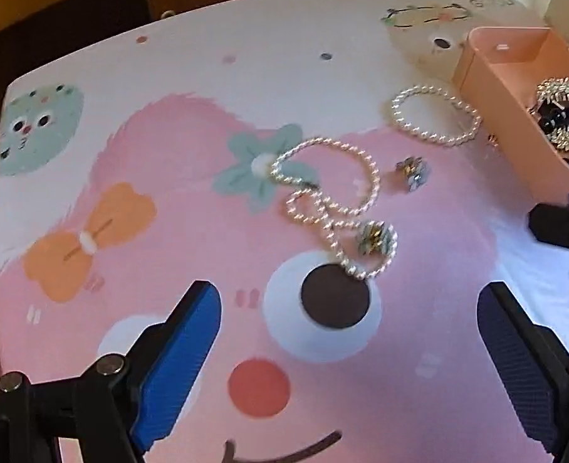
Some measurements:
What's the distance from my viewpoint to the low table at x=246, y=55?
13.0 inches from the camera.

What is the distance between the camera and point x=296, y=96?
The depth is 11.9 inches.

Between point x=129, y=395 and point x=196, y=14, what's closest to the camera?
It's point x=129, y=395.

Let me know the depth of point x=47, y=27.
25.9 inches, roughly.

camera to point x=77, y=373 distance pls
Estimated at 8.0 inches.

how far away is point x=266, y=299 from the camera in this shot
The depth is 8.8 inches.

